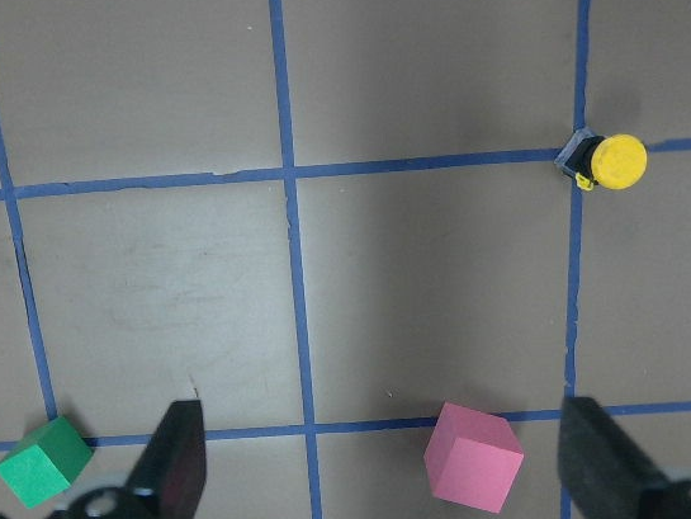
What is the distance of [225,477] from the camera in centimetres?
56.3

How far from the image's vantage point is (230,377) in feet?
1.77

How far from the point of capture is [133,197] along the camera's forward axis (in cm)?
49.9

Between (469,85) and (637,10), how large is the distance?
0.456ft

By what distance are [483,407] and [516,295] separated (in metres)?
0.11

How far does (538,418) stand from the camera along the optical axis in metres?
0.55

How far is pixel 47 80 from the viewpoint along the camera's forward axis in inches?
18.72

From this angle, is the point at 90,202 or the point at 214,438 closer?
the point at 90,202

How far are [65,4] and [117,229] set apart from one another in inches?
7.11

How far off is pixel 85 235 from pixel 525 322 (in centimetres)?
39.0

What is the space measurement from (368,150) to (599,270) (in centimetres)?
22.5

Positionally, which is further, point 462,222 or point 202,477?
point 462,222

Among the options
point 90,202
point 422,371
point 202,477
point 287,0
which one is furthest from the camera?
point 422,371

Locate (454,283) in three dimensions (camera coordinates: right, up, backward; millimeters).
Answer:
(95, -21, -517)

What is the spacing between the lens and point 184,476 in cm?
12.4

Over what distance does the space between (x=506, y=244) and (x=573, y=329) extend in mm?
101

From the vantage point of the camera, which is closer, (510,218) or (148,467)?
(148,467)

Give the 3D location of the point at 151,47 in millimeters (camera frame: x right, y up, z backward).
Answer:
(-154, 168, -469)

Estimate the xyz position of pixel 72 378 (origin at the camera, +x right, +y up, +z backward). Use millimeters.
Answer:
(-250, -109, -539)

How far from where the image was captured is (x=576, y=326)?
52.7 cm

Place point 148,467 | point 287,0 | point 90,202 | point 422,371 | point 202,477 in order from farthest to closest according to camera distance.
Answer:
point 422,371 → point 90,202 → point 287,0 → point 202,477 → point 148,467

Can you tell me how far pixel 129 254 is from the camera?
0.51 metres

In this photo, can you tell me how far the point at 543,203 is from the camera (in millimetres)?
500
